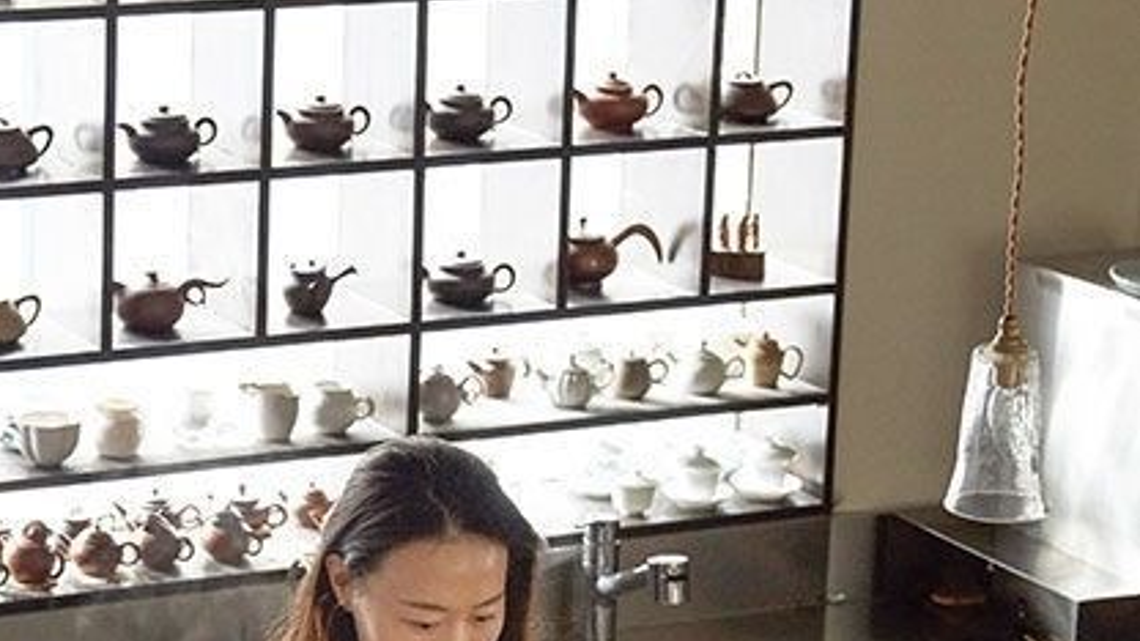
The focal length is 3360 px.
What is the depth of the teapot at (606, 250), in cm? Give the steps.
Endpoints: (562, 260), (663, 260)
Actual size ≈ 17.2 cm
Size in the image = 663 - 562 = 101 px
Distance from the camera = focal length · actual size / size in the image = 3360 · 17.2 / 101 = 572.2 cm
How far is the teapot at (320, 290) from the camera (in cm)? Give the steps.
Endpoints: (288, 273), (357, 273)
Actual size ≈ 11.2 cm
Size in the image = 357 - 288 = 69 px
Distance from the camera = focal length · actual size / size in the image = 3360 · 11.2 / 69 = 545.4 cm
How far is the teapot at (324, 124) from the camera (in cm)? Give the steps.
Endpoints: (278, 117), (370, 117)
Actual size ≈ 14.8 cm
Size in the image = 370 - 278 = 92 px
Distance from the camera = focal length · actual size / size in the image = 3360 · 14.8 / 92 = 540.5 cm
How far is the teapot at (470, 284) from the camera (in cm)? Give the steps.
Endpoints: (424, 275), (513, 286)
Actual size ≈ 14.8 cm
Size in the image = √((513 - 424)² + (286 - 275)²) = 90 px
Distance from the camera = focal length · actual size / size in the image = 3360 · 14.8 / 90 = 552.5 cm
